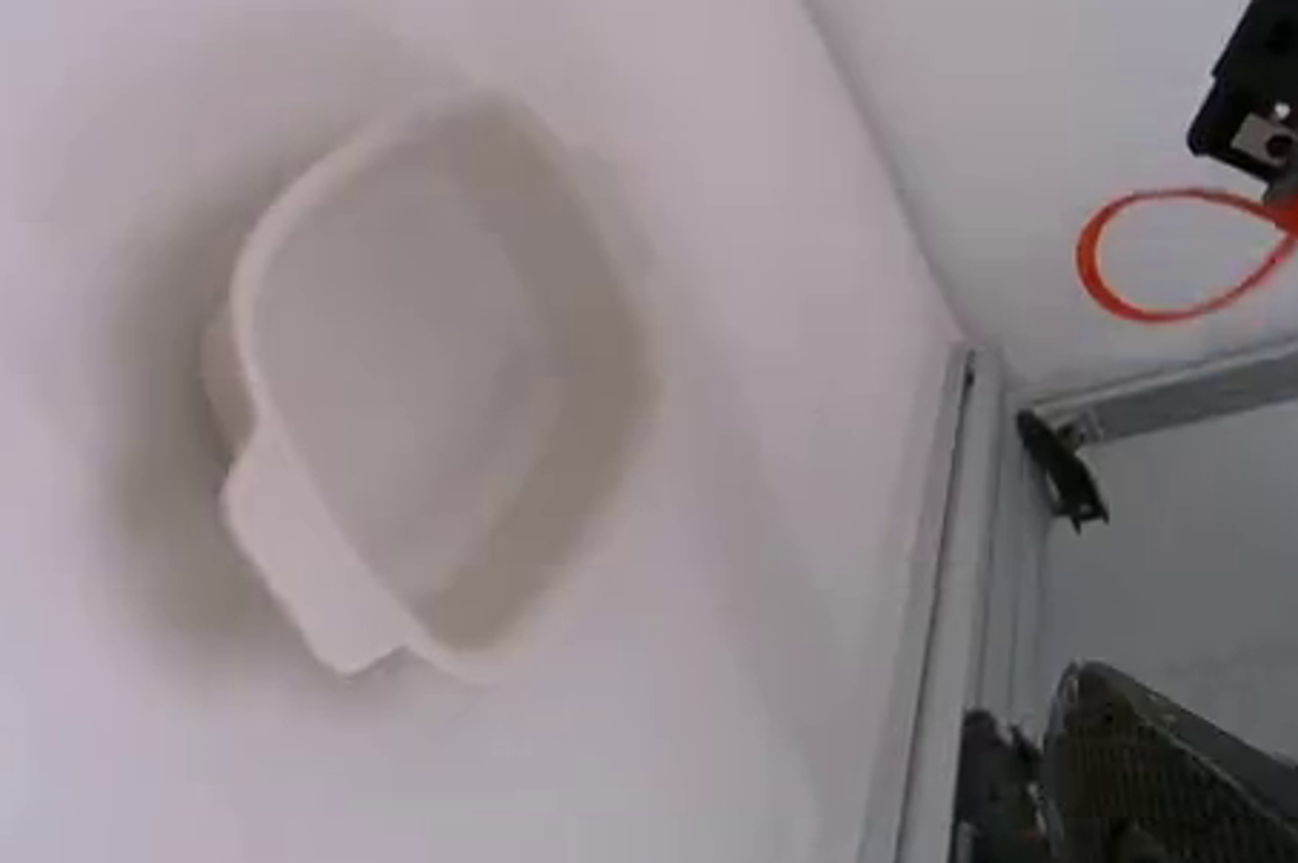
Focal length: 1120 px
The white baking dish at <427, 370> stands 44 millimeters high.
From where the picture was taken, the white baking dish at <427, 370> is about 371 millimeters away.
